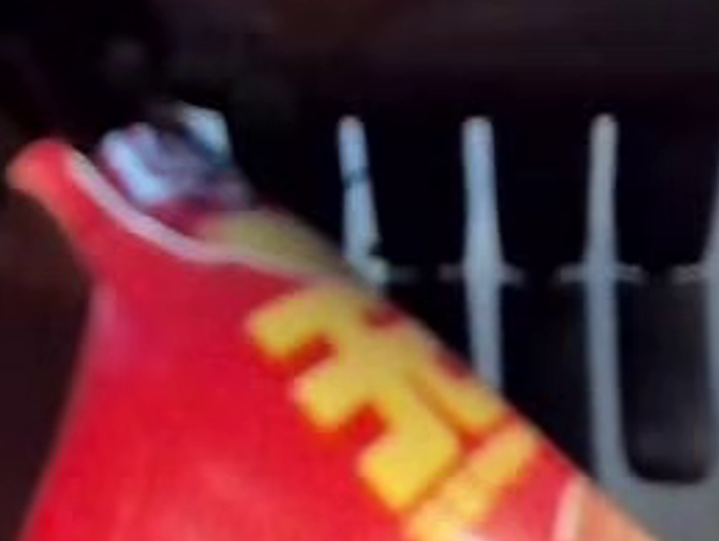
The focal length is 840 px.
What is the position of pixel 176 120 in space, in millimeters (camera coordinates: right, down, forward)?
(-19, -16, 94)

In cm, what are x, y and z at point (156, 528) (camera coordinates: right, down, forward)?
(-1.8, 2.4, 8.0)

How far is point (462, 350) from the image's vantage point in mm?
122

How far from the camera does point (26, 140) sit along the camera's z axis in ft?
0.261

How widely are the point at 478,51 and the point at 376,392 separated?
0.114 feet

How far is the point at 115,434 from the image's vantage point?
0.082 metres

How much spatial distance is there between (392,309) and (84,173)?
3.5cm

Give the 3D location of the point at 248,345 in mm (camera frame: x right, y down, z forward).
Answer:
(-10, 7, 84)

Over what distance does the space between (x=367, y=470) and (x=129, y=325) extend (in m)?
0.027

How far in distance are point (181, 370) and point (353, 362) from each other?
0.016 m

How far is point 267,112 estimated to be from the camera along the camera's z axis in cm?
9.0

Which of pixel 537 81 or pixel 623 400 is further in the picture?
pixel 623 400

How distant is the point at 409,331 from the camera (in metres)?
0.093

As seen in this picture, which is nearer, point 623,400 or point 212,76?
point 212,76

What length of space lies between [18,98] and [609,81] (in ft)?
0.169

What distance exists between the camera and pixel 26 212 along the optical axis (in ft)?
0.260

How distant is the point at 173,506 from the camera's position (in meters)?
0.080

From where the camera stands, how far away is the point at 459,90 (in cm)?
8.2

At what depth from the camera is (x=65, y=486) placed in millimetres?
83

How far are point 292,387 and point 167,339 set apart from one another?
0.013 metres
